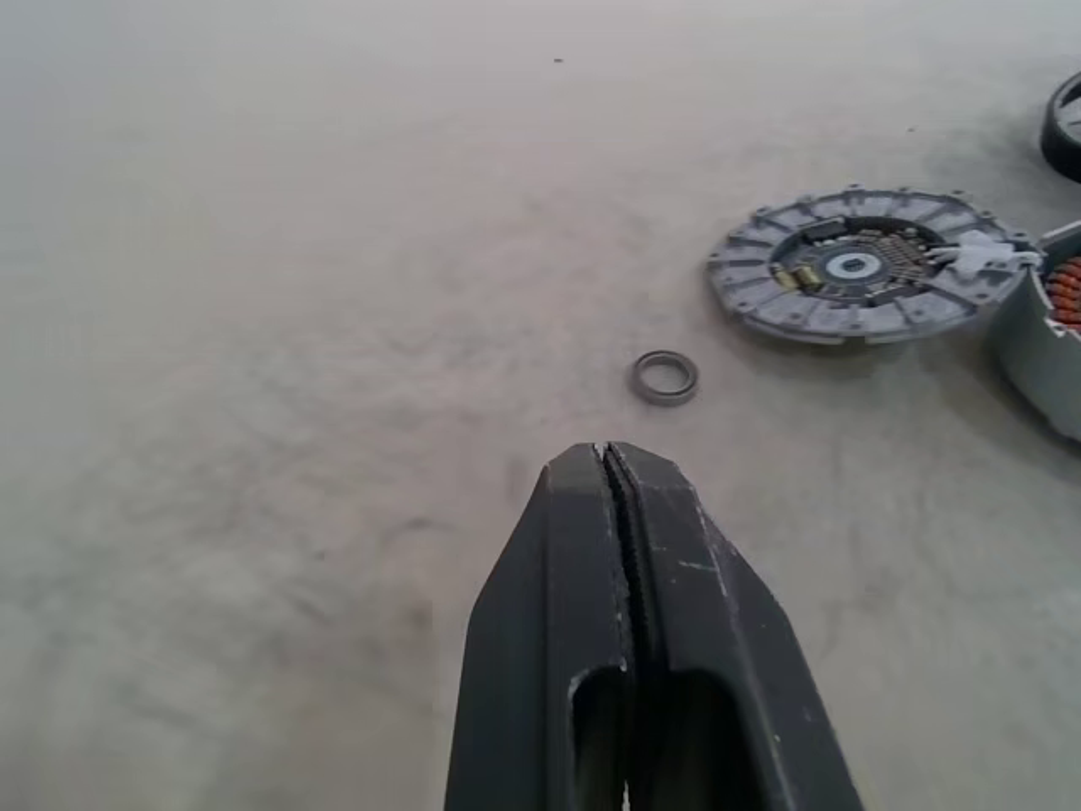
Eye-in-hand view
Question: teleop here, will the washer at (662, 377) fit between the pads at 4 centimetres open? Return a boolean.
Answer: true

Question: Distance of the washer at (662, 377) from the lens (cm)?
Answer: 19.1

